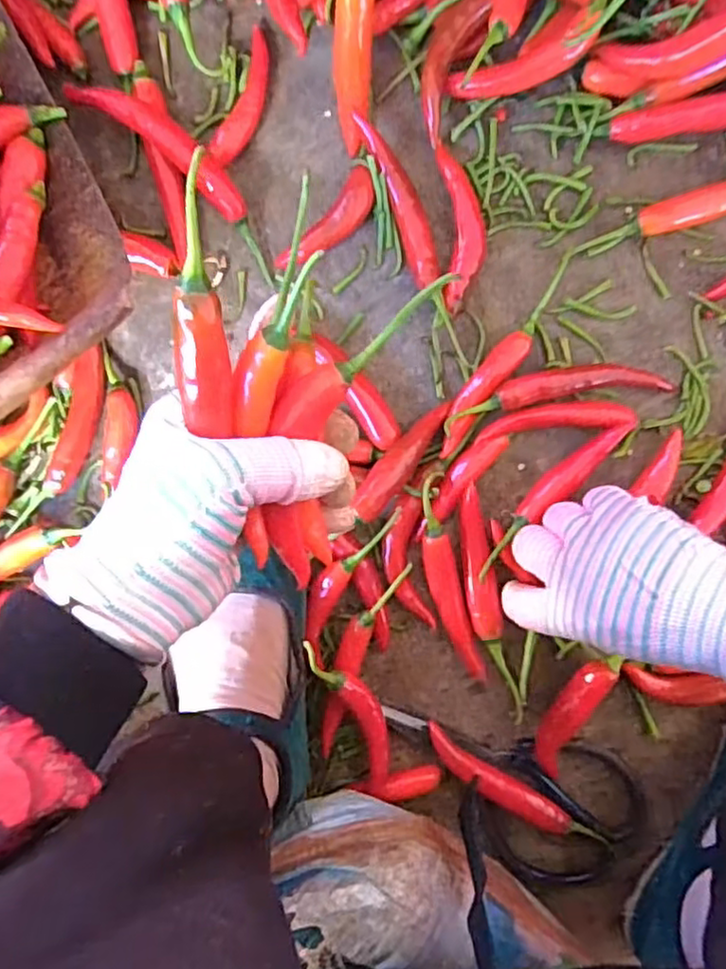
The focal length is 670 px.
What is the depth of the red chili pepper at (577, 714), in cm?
42.2
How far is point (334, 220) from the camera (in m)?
0.388
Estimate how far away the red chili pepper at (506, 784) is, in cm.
43.1
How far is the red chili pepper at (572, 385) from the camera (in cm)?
40.3
